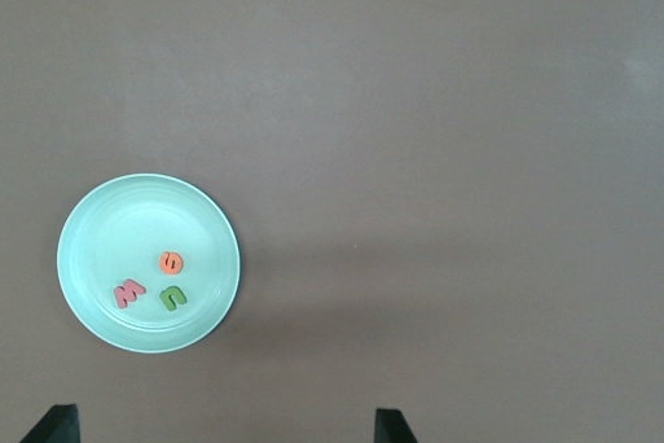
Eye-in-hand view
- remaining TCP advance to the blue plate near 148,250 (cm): 40.1
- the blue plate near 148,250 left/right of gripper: left
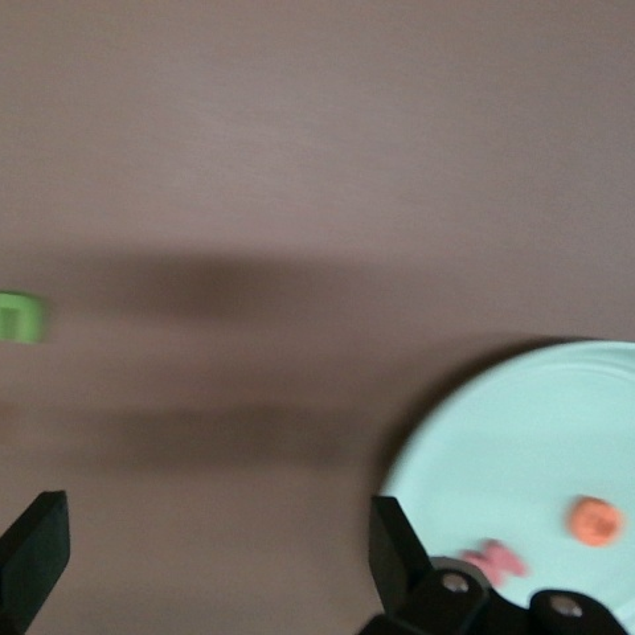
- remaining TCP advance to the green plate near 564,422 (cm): 9.2
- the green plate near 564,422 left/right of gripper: right
